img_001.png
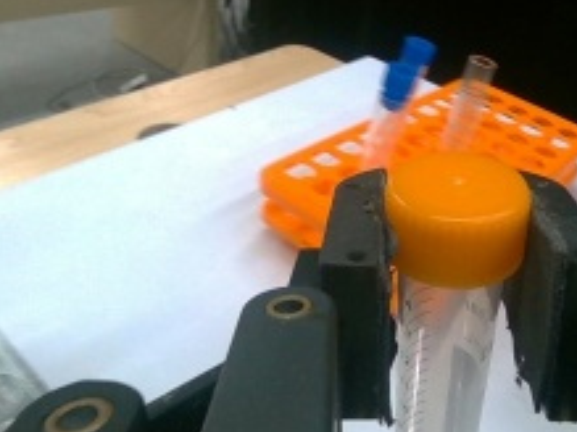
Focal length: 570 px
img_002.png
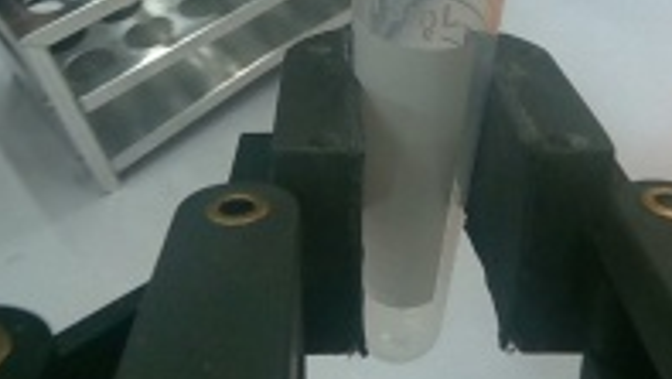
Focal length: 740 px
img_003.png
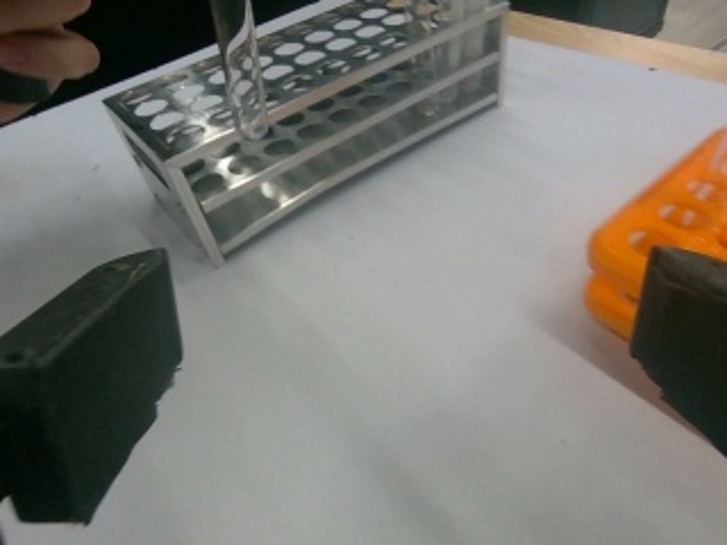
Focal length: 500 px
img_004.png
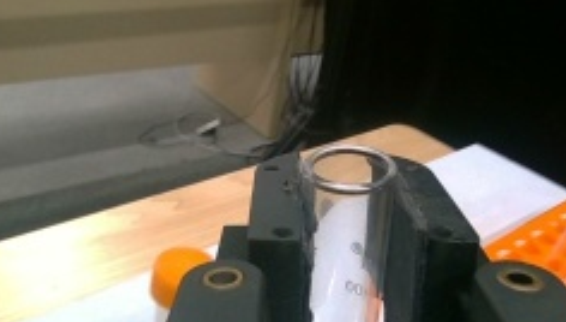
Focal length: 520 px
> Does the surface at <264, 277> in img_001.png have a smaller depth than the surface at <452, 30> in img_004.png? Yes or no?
yes
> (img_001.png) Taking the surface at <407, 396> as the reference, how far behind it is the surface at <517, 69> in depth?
roughly 101 cm
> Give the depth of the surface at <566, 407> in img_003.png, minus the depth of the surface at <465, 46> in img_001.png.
-99 cm
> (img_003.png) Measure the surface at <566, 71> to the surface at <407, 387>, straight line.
roughly 31 cm
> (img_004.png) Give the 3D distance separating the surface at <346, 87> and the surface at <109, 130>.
roughly 92 cm
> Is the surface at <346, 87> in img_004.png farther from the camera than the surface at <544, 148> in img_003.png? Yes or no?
yes
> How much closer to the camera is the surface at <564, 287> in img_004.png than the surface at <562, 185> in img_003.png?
23 cm
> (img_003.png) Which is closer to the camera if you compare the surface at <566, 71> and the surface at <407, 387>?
the surface at <407, 387>
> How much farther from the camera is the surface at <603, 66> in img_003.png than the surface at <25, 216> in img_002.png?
12 cm
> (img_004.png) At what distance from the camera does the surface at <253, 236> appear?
roughly 8 cm
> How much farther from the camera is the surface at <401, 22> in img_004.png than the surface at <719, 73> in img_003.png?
99 cm
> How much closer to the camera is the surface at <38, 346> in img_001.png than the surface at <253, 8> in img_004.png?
142 cm
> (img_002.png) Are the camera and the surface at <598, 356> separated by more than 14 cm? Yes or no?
no
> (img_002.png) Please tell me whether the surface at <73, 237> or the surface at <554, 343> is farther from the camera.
the surface at <73, 237>
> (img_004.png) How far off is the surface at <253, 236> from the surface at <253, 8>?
roughly 171 cm
